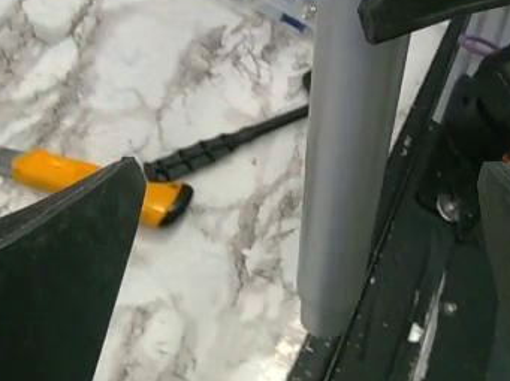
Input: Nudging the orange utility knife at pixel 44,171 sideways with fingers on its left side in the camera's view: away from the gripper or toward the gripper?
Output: toward the gripper
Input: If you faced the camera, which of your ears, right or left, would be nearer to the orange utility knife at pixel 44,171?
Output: right
